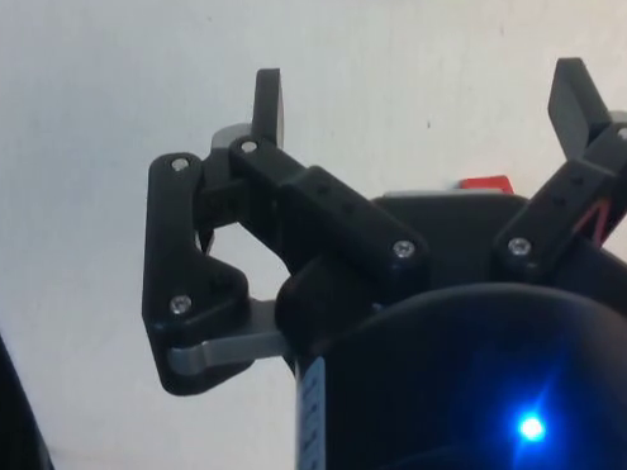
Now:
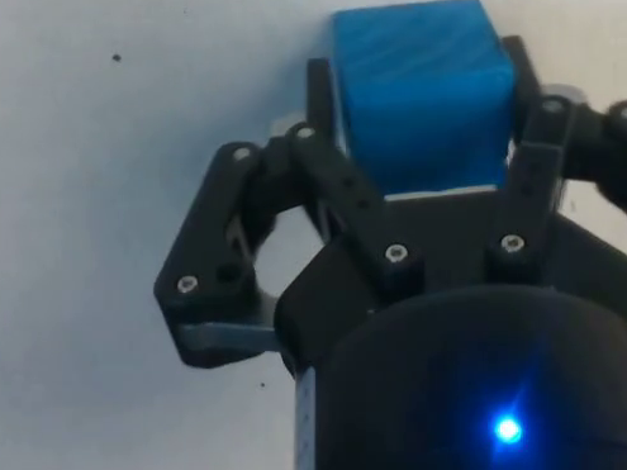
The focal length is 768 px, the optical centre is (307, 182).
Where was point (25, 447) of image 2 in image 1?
[35, 207]
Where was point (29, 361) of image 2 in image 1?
[58, 119]
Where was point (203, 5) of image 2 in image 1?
out of view
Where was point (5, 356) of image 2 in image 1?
[39, 111]
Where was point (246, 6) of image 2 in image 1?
out of view
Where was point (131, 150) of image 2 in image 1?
out of view
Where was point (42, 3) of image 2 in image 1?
out of view
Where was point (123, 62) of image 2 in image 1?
out of view
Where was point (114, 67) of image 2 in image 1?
out of view
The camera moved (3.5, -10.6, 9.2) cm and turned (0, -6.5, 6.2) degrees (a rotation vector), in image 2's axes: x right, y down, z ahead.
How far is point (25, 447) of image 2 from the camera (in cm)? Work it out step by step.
Match in image 1: (35, 207)
Lens distortion: small
Corrected for the turn = (35, 207) rotated by (0, 6.5, -6.2) degrees = (134, 230)
Parallax in y = 230 - 447 = -217 px
Pixels from centre = 230 - 182 = 48 px
Depth = (focal length · move down - pixels from centre · move ahead) / parallax = (768 · (-10.6) - 48 · 9.2) / (-217) = (-8140.8 - 441.6) / (-217) = -8582.4 / (-217) = 39.6 cm
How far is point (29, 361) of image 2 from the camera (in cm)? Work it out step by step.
Match in image 1: (58, 119)
Lens distortion: small
Corrected for the turn = (58, 119) rotated by (0, 6.5, -6.2) degrees = (146, 143)
Parallax in y = 143 - 361 = -218 px
Pixels from centre = 143 - 182 = -39 px
Depth = (focal length · move down - pixels from centre · move ahead) / parallax = (768 · (-10.6) - (-39) · 9.2) / (-218) = (-8140.8 - (-358.8)) / (-218) = -7782 / (-218) = 35.7 cm
